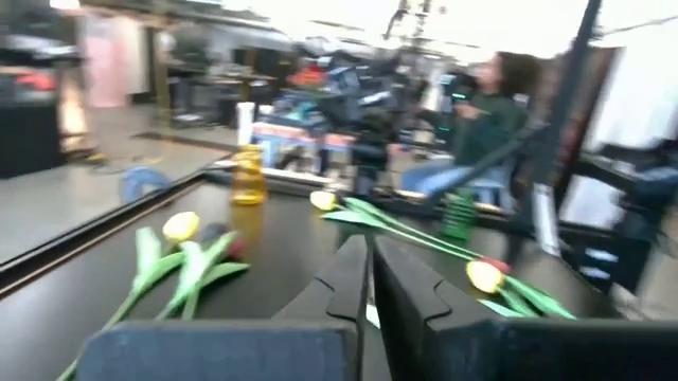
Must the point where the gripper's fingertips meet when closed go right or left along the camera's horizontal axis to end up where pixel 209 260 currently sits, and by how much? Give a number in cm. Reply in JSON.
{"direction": "left", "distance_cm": 17.0}

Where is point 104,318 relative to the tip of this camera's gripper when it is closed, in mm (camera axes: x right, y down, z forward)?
(-243, 103, 224)

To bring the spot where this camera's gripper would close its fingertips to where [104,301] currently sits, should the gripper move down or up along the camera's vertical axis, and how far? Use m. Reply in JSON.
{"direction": "down", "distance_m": 0.094}

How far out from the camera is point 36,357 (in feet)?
0.926

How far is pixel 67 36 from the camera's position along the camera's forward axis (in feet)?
11.275

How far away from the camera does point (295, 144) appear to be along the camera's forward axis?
179.6cm

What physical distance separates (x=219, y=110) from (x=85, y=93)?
1.691 meters

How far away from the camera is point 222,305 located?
376 mm

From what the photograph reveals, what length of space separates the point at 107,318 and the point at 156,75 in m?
5.550

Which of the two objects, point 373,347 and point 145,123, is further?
point 145,123

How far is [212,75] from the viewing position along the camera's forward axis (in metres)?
4.903

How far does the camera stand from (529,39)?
3659 mm

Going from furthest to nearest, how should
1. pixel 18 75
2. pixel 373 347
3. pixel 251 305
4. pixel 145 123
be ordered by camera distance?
pixel 145 123
pixel 18 75
pixel 251 305
pixel 373 347

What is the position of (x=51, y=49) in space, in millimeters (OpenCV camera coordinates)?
(-2825, -1408, 3310)

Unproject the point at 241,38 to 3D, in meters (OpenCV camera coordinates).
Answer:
(-1.383, -2.139, 4.712)

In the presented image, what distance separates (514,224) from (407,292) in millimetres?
776

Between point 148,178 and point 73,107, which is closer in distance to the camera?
point 148,178

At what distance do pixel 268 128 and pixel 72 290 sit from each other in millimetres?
1481

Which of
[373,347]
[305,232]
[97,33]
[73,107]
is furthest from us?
[97,33]

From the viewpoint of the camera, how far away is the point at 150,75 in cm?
496.0

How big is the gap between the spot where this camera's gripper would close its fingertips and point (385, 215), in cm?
61.1

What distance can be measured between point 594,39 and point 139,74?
18.226 feet

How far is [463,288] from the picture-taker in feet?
1.578

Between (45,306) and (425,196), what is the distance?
656mm

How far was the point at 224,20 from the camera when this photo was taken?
467.4 cm

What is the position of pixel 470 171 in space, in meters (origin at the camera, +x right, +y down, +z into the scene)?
(0.278, -0.046, 0.734)
